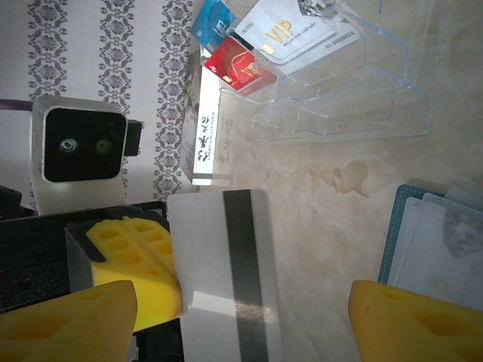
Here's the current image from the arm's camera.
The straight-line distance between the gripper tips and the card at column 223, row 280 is 1.3 centimetres.
